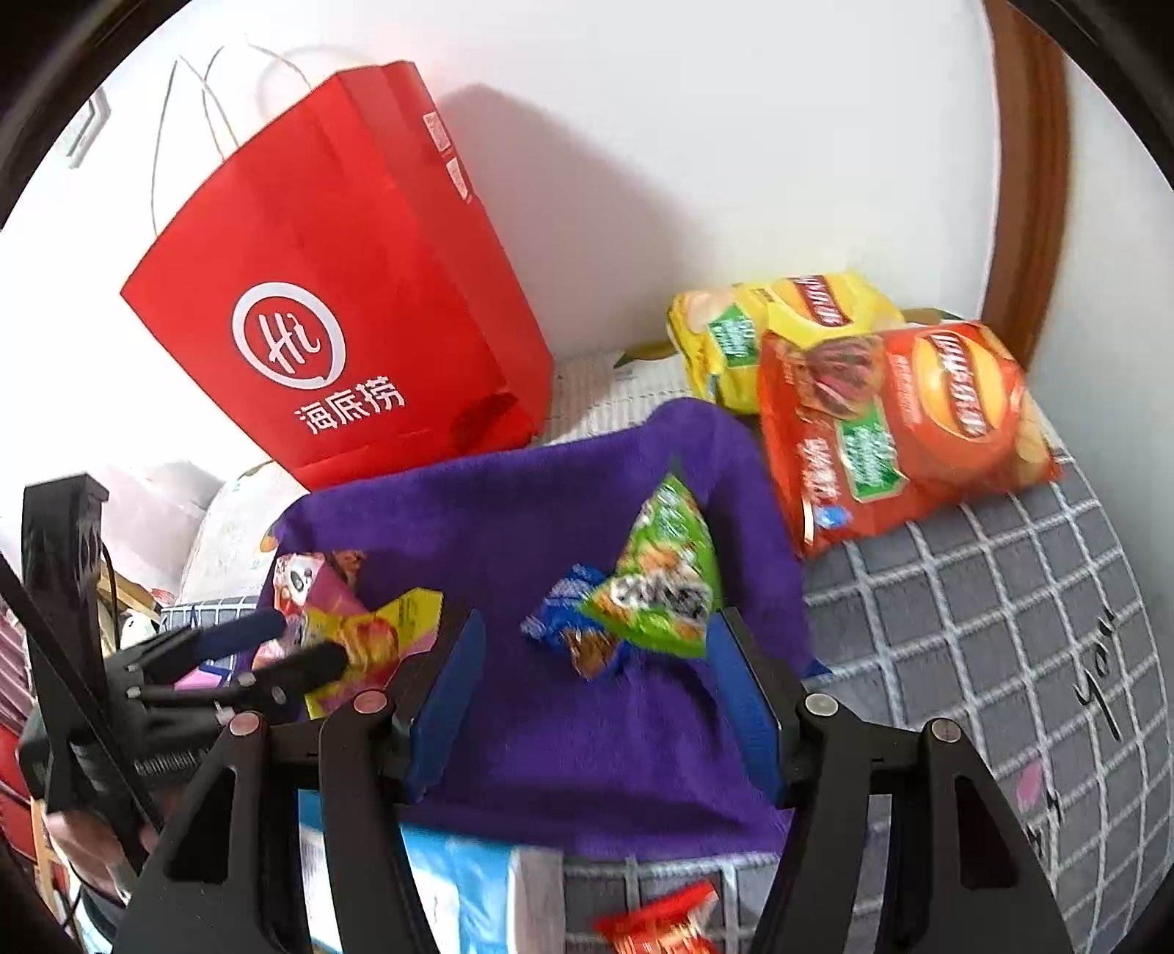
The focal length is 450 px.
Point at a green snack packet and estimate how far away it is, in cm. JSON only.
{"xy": [658, 601], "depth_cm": 17.6}
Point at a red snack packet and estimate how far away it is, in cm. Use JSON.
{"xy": [882, 428], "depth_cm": 19.0}
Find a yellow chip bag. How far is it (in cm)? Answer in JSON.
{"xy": [719, 329], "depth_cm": 25.8}
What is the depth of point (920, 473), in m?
0.184
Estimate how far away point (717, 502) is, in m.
0.210
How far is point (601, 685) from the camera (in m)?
0.202
